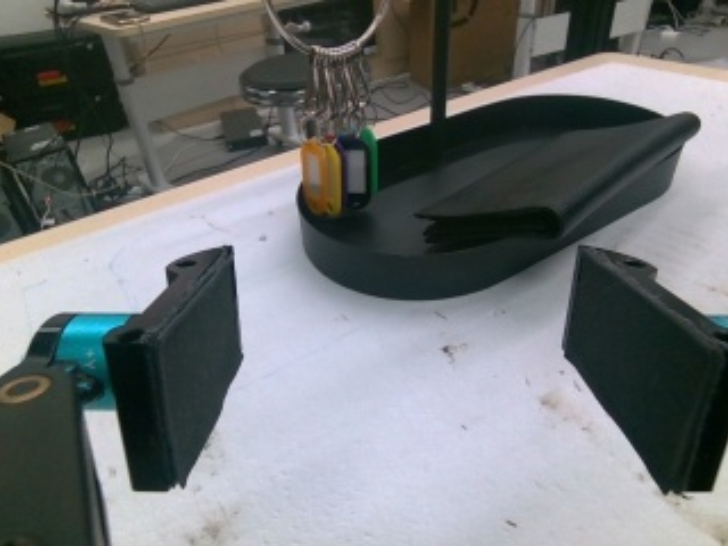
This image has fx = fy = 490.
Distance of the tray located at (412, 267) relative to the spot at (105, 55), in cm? About 249.5 centimeters apart.
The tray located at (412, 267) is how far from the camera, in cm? About 25.3 centimeters.
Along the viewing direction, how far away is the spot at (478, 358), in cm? The spot at (478, 358) sits about 23.1 centimeters away.
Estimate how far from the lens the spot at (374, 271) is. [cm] Around 26.1 centimeters.
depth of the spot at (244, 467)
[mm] Looks like 194 millimeters.
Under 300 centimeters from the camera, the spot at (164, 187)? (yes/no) Yes
